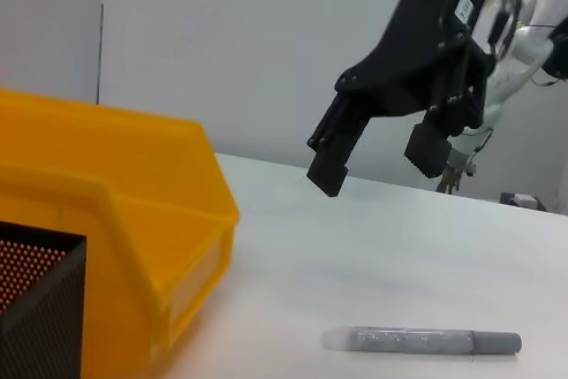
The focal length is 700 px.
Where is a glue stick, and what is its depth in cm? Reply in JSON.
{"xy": [423, 339], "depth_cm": 44.6}
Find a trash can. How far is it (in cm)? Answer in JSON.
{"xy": [39, 169], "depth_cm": 35.5}
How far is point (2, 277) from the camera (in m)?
0.317
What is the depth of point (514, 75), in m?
1.803
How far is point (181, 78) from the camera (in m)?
0.856
